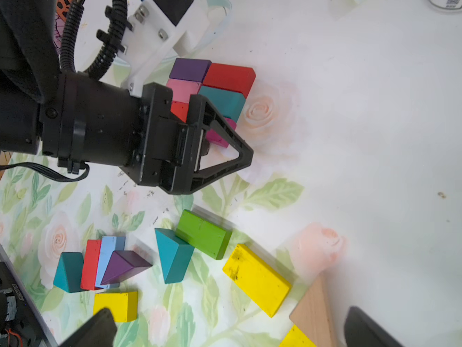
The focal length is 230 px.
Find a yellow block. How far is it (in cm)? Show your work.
Location: (247, 269)
Opposite edges: (245, 292), (268, 265)
Apparent span = sqrt((268 - 245)^2 + (292 - 265)^2) = 35 px
Actual span ≈ 3.2 cm
Depth = focal length * actual span / apparent span = 230 * 3.2 / 35 = 21.0 cm
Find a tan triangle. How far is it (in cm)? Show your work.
Location: (312, 313)
Opposite edges: (295, 324), (331, 318)
Apparent span = sqrt((331 - 295)^2 + (324 - 318)^2) = 36 px
Actual span ≈ 2.7 cm
Depth = focal length * actual span / apparent span = 230 * 2.7 / 36 = 17.2 cm
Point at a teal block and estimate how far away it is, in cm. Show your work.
Location: (175, 250)
Opposite edges: (159, 256), (193, 251)
Apparent span = sqrt((193 - 159)^2 + (256 - 251)^2) = 34 px
Actual span ≈ 3.5 cm
Depth = focal length * actual span / apparent span = 230 * 3.5 / 34 = 23.7 cm
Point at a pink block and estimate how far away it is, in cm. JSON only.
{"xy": [191, 86], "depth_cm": 30.3}
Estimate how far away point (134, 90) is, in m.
0.179
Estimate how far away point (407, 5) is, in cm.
21.8
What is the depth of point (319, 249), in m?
0.207
